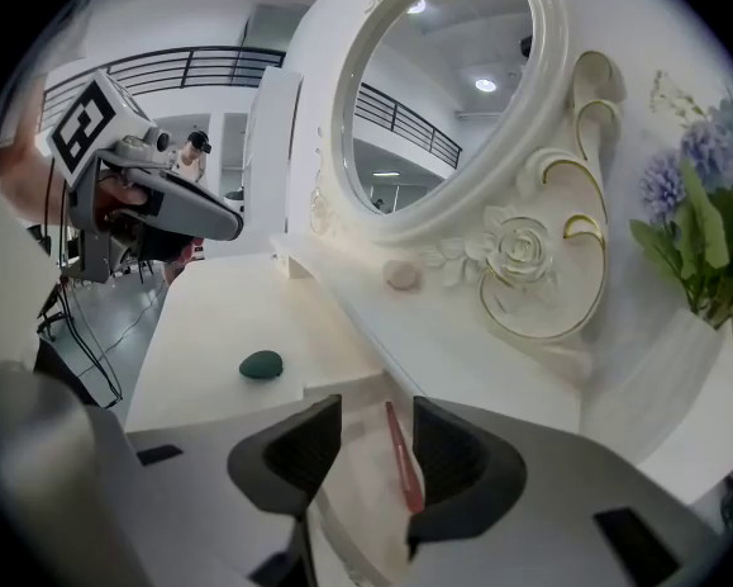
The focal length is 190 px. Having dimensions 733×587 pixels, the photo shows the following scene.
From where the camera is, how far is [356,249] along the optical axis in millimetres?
411

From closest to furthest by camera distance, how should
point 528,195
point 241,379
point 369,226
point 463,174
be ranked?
point 528,195 < point 463,174 < point 241,379 < point 369,226

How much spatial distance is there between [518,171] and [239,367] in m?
0.377

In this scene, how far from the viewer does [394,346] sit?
16.2cm

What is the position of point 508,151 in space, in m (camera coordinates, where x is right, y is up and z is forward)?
(0.135, 0.141, 0.135)

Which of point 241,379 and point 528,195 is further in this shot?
point 241,379

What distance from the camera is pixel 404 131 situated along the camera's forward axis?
3.624 metres

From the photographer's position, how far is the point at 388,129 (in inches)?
136.73

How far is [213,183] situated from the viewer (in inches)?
87.97

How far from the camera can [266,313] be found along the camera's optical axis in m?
0.335

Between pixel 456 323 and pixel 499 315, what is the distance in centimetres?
5.1

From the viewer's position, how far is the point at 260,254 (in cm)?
65.9

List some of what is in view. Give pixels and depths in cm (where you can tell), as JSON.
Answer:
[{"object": "red pencil", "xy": [404, 464]}, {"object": "pulled-out drawer", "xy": [355, 491]}, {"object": "dark green egg-shaped sponge", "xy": [261, 364], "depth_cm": 21.7}]

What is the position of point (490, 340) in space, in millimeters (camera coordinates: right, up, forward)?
(138, -51, 185)

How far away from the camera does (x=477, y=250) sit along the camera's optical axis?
0.194 meters

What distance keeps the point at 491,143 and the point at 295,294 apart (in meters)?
0.421

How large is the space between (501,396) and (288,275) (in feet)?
1.645

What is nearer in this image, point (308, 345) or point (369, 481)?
point (369, 481)
